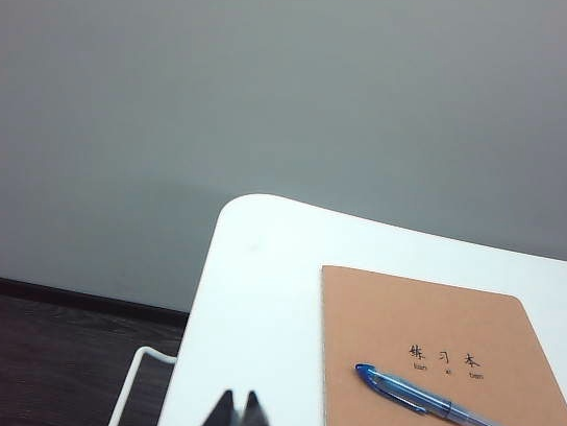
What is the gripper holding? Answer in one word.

Nothing

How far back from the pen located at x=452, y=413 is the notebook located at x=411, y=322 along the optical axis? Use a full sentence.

The extra depth of the notebook located at x=411, y=322 over the pen located at x=452, y=413 is 6.7 cm.

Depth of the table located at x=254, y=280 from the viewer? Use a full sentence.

In this image, the depth of the table located at x=254, y=280 is roughly 38.7 cm.

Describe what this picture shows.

A blue pen lies on a closed brown notebook with Chinese characters on its cover, on a white table in front of a plain grey wall.

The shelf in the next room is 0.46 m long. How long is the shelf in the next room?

0.46 m

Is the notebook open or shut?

It is shut.

